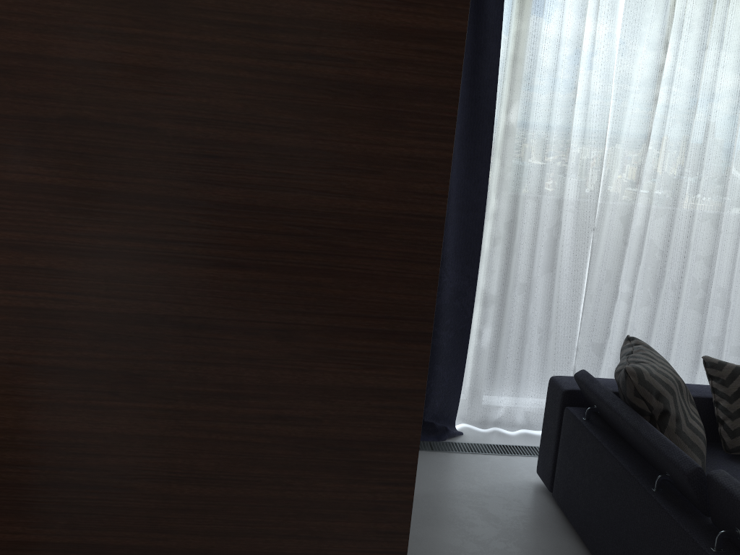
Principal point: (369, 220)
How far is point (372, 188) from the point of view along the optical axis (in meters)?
1.46

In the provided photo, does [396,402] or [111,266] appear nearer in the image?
[111,266]

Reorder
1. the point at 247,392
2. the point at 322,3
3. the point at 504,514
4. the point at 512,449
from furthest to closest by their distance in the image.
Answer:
the point at 512,449
the point at 504,514
the point at 247,392
the point at 322,3

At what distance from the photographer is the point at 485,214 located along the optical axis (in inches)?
127

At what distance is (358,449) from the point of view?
1.53 m

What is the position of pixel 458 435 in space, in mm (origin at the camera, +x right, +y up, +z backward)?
(456, -1106, -3287)

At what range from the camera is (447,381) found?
10.8 feet

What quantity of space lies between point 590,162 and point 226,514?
2494mm

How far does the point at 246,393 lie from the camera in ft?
4.89

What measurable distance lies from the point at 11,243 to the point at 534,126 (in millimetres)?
2518

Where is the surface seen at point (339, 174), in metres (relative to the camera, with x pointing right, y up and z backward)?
(-0.07, 0.10, -1.45)

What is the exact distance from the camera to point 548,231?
3.29 m

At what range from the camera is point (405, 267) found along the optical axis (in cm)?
149

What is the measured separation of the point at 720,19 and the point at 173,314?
3.10 m

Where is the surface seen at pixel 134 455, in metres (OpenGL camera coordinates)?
(-0.55, -0.55, -1.48)

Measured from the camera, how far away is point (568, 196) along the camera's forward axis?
3.30 metres

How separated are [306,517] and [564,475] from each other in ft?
4.85

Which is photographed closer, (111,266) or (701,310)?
(111,266)

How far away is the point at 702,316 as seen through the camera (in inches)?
133

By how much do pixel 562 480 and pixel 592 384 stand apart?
448 millimetres

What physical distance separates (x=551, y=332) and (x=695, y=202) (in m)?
1.01

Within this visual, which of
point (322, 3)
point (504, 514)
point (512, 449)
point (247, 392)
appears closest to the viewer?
point (322, 3)

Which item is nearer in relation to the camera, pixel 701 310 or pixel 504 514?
pixel 504 514
